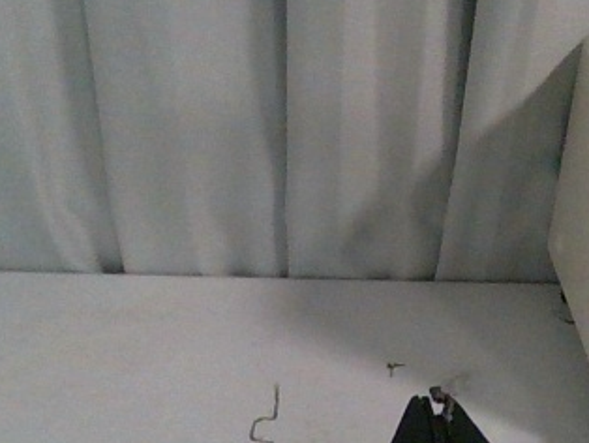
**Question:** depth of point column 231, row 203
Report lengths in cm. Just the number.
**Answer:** 57.6

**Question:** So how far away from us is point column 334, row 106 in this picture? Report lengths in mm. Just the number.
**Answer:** 520

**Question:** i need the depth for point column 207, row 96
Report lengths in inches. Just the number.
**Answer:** 20.8

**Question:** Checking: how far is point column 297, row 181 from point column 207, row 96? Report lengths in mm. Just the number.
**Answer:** 88

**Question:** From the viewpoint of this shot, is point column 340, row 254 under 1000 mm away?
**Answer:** Yes

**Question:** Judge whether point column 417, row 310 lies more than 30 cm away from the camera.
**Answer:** Yes

